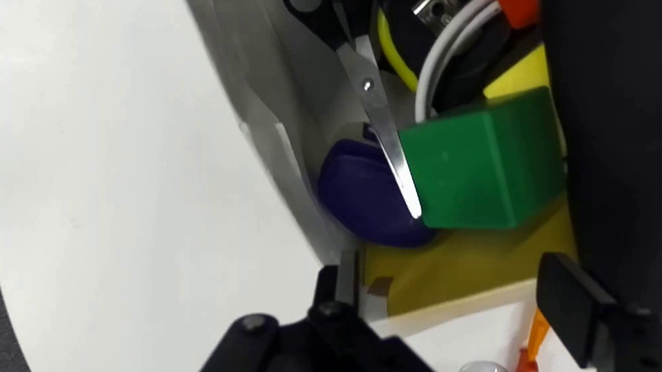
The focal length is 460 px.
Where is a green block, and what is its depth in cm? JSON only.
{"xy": [464, 170], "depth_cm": 19.4}
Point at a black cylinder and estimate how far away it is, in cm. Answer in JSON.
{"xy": [631, 147], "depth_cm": 16.8}
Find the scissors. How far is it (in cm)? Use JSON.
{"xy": [371, 93], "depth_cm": 22.6}
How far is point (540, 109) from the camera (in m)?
0.198
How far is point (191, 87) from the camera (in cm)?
27.8
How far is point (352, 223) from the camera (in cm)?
23.7
